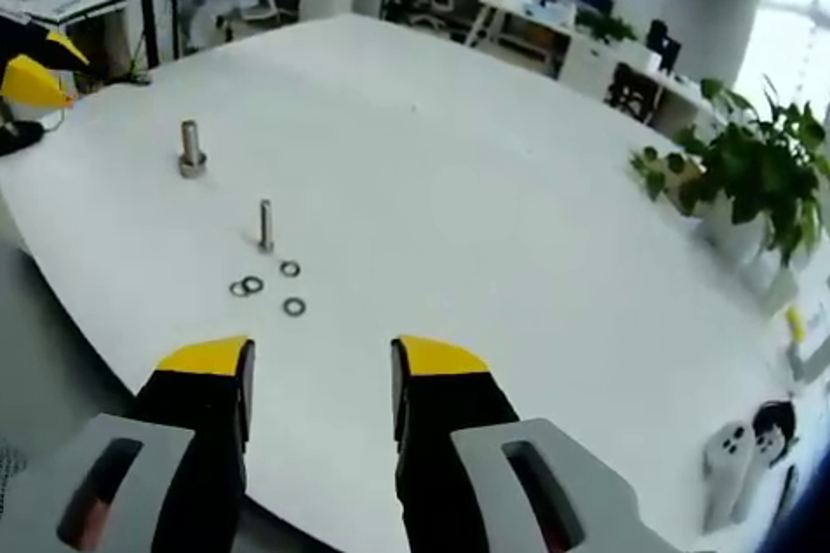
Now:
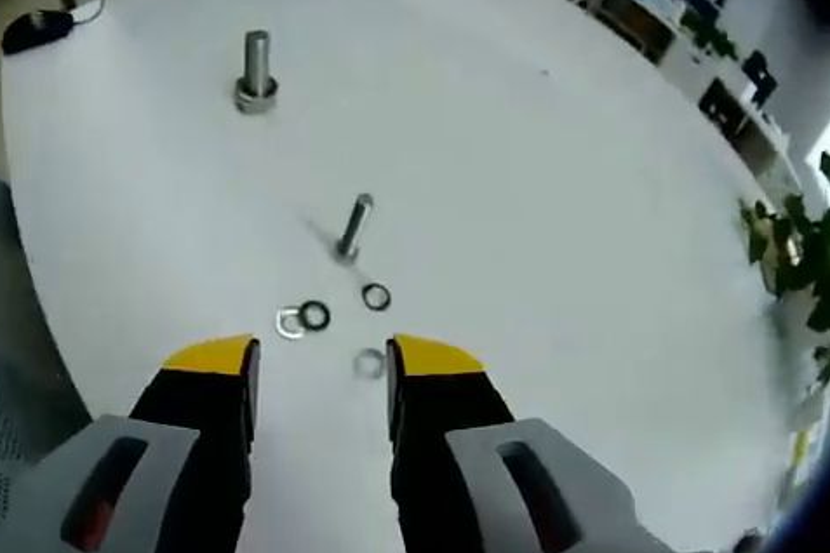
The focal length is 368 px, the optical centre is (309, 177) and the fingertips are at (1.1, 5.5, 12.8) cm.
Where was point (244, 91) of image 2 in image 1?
[185, 163]
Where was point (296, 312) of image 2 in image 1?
[240, 284]
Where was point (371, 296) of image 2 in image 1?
[287, 269]
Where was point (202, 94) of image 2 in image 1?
[152, 171]
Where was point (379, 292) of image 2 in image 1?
[292, 266]
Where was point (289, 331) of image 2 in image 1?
[237, 295]
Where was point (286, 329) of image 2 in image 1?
[234, 294]
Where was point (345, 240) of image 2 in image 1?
[263, 239]
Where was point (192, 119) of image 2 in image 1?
[151, 187]
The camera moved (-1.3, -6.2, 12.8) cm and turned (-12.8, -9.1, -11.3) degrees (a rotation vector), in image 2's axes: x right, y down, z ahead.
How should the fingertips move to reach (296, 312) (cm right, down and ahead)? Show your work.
Match in image 1: (240, 284)
Lens distortion: small
Corrected for the turn = (240, 284) rotated by (12.8, 9.1, 11.3) degrees = (290, 189)
Parallax in y = 189 - 312 = -123 px
Pixels from centre = 189 - 177 = 12 px
Depth = (focal length * move down - pixels from centre * move ahead) / parallax = (368 * (-6.2) - 12 * 12.8) / (-123) = (-2281.6 - 153.6) / (-123) = -2435.2 / (-123) = 19.8 cm
Right of the camera ~ -0.7 cm
Down from the camera ~ 7.6 cm
Offset = (right, down, depth) - fingertips = (-0.7, 7.6, 19.8) - (1.1, 5.5, 12.8) = (-1.8, 2.1, 7.0) cm
Is that point where the fingertips would close? no
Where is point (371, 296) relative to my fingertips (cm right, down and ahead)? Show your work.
Match in image 1: (287, 269)
Lens distortion: small
Corrected for the turn = (287, 269) rotated by (12.8, 9.1, 11.3) degrees = (336, 185)
Parallax in y = 185 - 296 = -111 px
Pixels from centre = 185 - 177 = 8 px
Depth = (focal length * move down - pixels from centre * move ahead) / parallax = (368 * (-6.2) - 8 * 12.8) / (-111) = (-2281.6 - 102.4) / (-111) = -2384 / (-111) = 21.5 cm
Right of the camera ~ 3.8 cm
Down from the camera ~ 7.3 cm
Offset = (right, down, depth) - fingertips = (3.8, 7.3, 21.5) - (1.1, 5.5, 12.8) = (2.7, 1.8, 8.7) cm
Is that point where the fingertips would close? no
